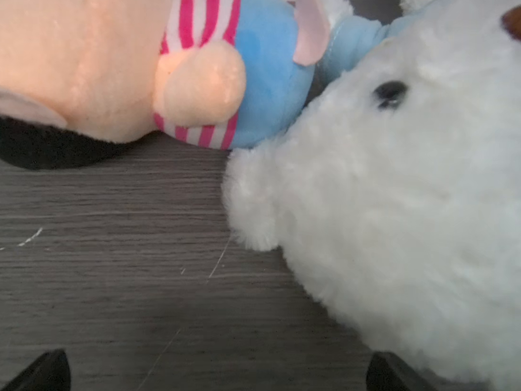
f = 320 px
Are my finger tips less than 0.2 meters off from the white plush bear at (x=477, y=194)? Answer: Yes
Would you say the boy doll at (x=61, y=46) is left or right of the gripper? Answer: left
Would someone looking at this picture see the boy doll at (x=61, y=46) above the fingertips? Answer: Yes
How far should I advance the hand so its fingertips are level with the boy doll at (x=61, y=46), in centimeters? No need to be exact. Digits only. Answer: 5
